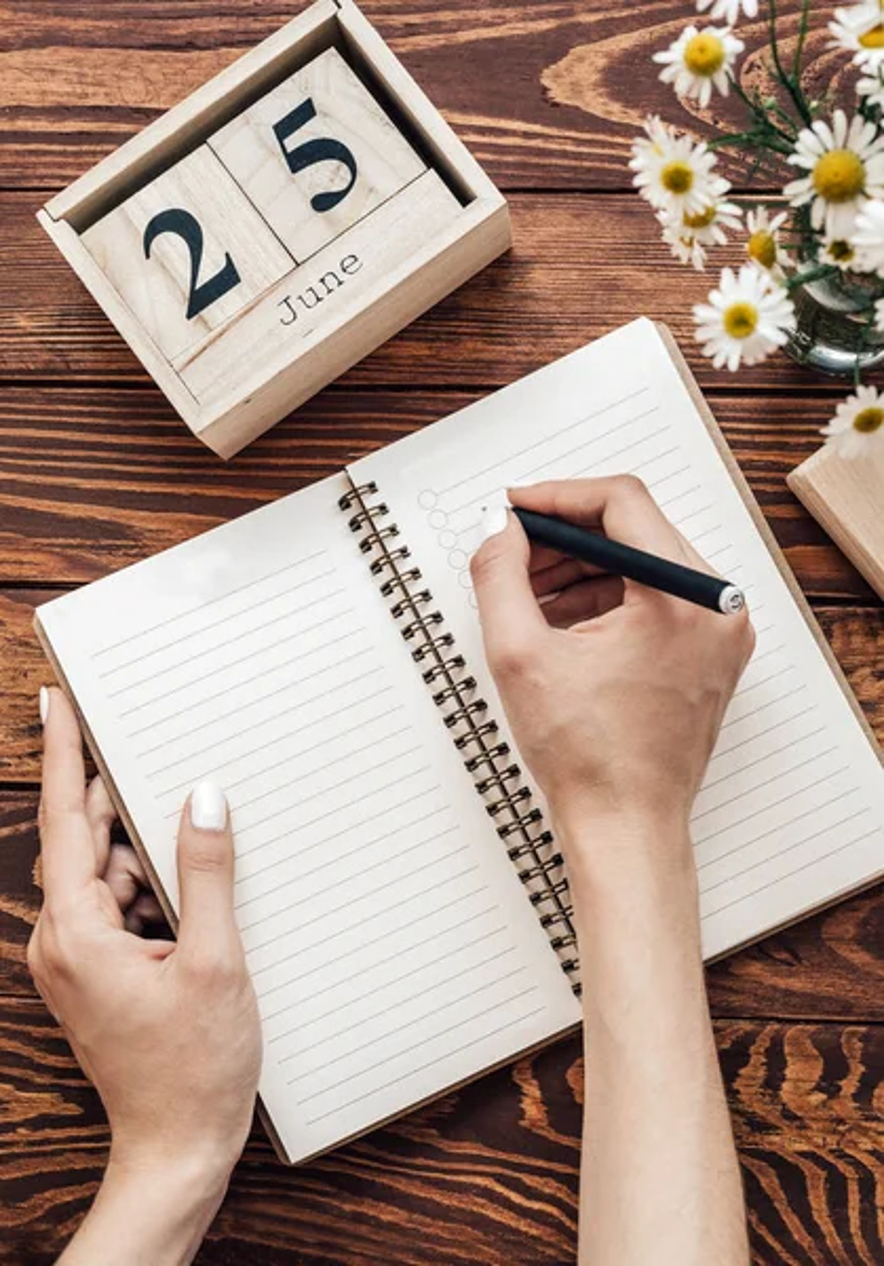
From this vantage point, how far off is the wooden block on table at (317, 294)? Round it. That's 67 cm.
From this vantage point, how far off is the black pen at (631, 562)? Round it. That's 64 cm.
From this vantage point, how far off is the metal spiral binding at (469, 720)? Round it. That's 70 cm.
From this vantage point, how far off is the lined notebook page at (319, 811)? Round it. That's 70 cm.
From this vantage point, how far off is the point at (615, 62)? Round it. That's 71 cm.
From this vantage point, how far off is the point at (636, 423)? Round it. That's 70 cm.
